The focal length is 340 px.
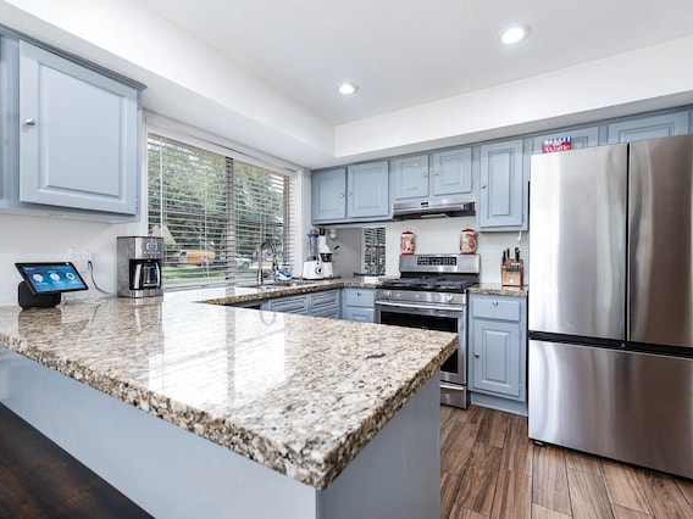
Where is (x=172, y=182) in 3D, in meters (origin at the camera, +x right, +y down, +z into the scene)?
(-1.29, -0.58, 2.51)

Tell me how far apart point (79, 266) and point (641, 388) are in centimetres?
315

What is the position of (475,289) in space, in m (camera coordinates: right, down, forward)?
(0.98, 0.23, 2.61)

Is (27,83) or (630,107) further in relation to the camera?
(630,107)

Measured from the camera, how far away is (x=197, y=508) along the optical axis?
667mm

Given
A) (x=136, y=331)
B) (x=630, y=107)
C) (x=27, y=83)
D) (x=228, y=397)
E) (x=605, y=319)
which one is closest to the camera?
(x=228, y=397)

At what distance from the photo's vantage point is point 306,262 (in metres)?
3.52

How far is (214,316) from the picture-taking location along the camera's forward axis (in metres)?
1.27

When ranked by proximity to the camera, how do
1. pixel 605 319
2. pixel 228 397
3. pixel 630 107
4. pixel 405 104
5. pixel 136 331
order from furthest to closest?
pixel 405 104 → pixel 630 107 → pixel 605 319 → pixel 136 331 → pixel 228 397

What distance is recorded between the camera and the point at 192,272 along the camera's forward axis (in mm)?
2646

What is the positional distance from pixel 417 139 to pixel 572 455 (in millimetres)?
2466

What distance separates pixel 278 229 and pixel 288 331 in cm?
263

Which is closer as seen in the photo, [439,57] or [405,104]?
[439,57]

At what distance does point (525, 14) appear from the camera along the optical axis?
5.96 feet

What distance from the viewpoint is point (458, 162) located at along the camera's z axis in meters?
2.97

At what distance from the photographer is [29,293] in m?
1.54

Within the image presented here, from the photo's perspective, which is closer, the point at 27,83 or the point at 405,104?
the point at 27,83

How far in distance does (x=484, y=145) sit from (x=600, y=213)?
3.96 feet

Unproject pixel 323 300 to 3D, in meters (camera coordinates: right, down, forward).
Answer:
(-0.20, 0.36, 3.01)

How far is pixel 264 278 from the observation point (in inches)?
129

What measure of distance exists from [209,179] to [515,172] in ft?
8.16

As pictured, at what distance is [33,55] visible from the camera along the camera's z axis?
1473 mm

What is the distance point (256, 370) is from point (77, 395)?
719 millimetres
